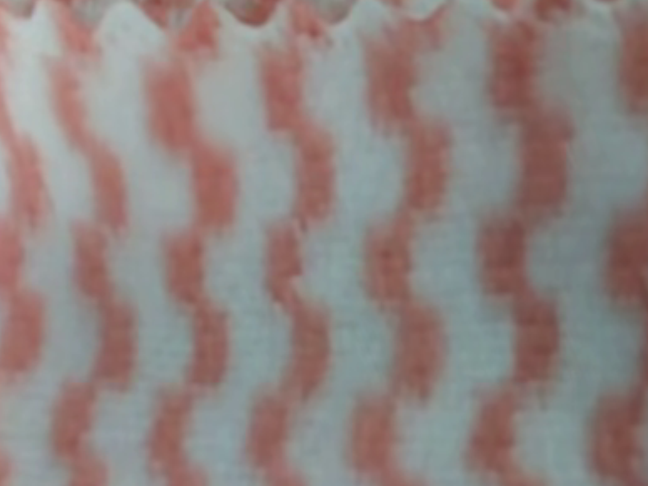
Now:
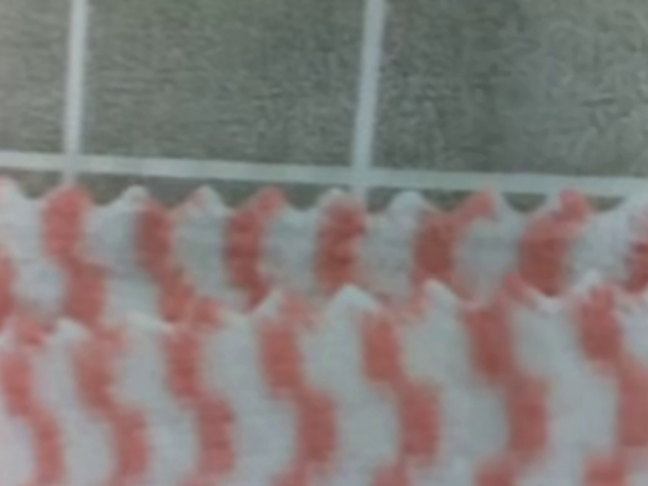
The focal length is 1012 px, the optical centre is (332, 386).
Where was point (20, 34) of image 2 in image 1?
out of view
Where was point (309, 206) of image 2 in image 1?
out of view
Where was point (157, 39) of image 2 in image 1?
out of view
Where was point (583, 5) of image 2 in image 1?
out of view
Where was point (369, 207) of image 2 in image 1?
out of view
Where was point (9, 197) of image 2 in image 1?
out of view
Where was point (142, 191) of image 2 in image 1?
out of view
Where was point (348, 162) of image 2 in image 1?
out of view
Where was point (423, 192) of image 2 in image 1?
out of view
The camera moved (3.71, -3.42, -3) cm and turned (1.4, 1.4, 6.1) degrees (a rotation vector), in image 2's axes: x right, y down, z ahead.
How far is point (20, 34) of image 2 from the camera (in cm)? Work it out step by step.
Same point in image 1: out of view, so can't triangulate
Depth by eye ≈ 15.9 cm
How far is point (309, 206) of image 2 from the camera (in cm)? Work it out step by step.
Same point in image 1: out of view, so can't triangulate
Depth by eye ≈ 14.8 cm
